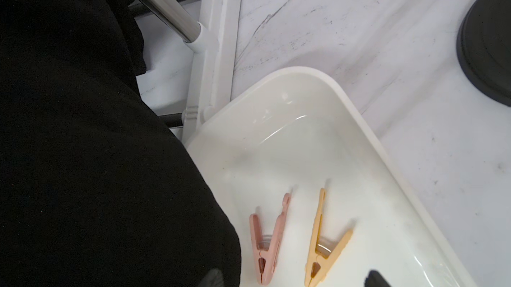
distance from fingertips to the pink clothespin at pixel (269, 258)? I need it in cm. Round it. roughly 13 centimetres
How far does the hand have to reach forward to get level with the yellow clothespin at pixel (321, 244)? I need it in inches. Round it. The yellow clothespin at pixel (321, 244): 4 inches.
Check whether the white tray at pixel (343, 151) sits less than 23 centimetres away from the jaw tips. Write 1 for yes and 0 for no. 1
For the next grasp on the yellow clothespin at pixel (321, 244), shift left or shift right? Right, that's it.
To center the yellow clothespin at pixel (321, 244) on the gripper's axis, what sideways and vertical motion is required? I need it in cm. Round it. It's 3 centimetres right and 8 centimetres down.
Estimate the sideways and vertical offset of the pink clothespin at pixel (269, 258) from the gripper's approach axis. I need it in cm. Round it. It's 2 centimetres left and 9 centimetres down.
